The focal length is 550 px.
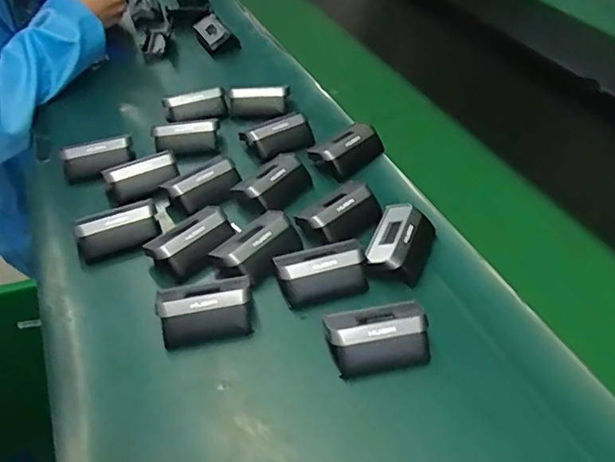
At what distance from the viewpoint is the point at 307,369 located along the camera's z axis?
401mm

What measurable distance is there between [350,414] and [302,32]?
3.531 feet

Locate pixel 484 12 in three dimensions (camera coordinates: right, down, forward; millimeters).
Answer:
(402, -496, 1247)

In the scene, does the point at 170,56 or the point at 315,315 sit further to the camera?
the point at 170,56

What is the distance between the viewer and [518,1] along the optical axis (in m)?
1.135

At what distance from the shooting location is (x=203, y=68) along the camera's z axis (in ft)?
2.409

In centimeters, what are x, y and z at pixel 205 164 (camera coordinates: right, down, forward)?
(-10.2, -6.7, 55.0)

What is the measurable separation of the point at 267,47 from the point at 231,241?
0.411 m

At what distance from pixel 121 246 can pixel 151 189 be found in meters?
0.080

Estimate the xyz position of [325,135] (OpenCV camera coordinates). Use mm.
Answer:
(20, -106, 608)

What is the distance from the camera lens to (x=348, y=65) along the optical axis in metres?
1.381

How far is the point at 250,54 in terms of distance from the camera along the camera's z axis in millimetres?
784

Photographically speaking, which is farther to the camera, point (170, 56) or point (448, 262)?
point (170, 56)

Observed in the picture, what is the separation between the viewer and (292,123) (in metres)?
0.595

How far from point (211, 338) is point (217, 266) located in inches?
2.69

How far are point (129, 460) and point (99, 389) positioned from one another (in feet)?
0.208

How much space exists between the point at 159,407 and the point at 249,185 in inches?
8.86

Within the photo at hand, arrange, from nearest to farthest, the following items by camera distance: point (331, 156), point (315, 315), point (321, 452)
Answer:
1. point (321, 452)
2. point (315, 315)
3. point (331, 156)

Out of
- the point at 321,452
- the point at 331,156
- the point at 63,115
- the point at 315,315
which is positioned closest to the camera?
the point at 321,452

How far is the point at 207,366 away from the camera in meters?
0.409

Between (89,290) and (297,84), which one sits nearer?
(89,290)

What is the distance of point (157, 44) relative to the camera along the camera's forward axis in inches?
31.67

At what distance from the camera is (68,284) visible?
0.472 meters
